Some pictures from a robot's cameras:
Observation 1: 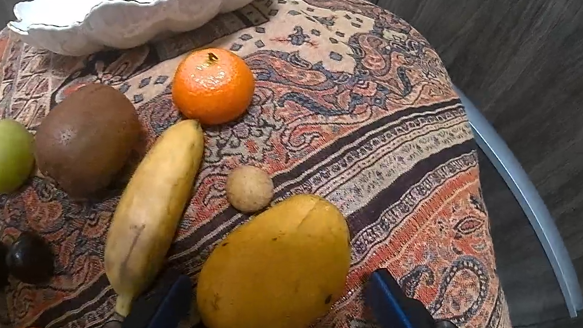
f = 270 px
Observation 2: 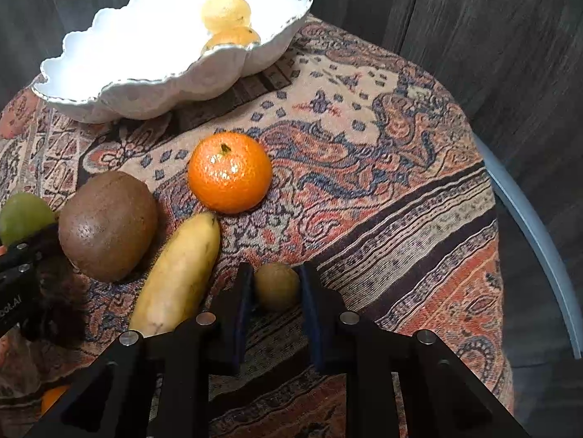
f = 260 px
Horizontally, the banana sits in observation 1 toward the left.
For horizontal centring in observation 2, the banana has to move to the right.
